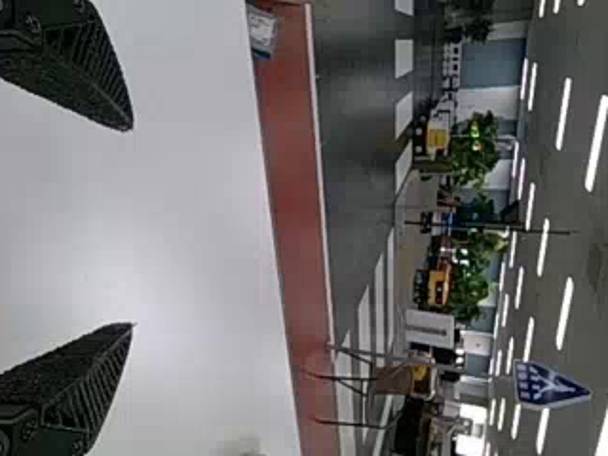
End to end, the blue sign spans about 53 cm.
